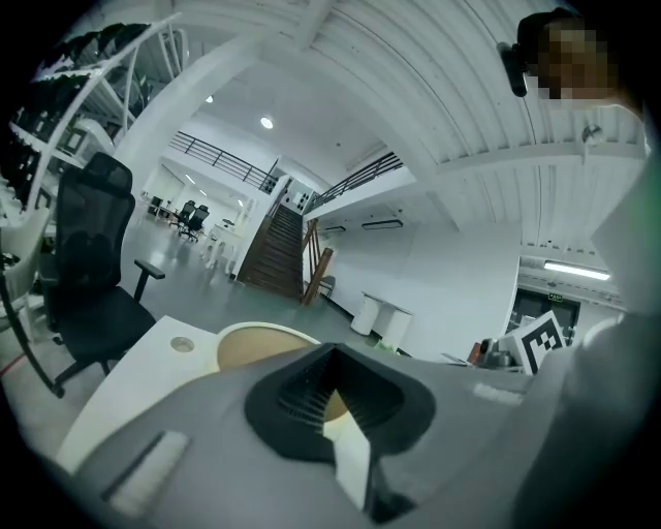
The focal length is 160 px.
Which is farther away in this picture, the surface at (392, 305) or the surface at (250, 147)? The more distant is the surface at (250, 147).
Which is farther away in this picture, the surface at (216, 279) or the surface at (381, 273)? The more distant is the surface at (381, 273).
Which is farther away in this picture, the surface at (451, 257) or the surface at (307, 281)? The more distant is the surface at (307, 281).
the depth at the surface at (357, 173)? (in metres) About 3.51 m from the camera.
